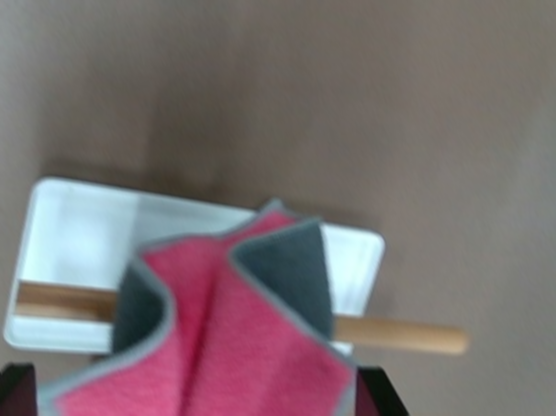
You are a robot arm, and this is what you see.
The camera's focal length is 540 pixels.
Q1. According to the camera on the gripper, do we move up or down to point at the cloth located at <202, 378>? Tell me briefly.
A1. In the picture, down.

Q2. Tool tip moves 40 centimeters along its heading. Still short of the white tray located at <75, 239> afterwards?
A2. no

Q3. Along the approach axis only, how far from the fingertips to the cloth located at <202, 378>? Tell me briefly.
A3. 5.1 centimeters.

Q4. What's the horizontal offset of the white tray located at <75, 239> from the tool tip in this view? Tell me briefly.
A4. 8.4 centimeters left.

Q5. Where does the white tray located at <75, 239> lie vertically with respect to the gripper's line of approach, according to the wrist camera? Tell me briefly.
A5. Should be 0.8 centimeters up.

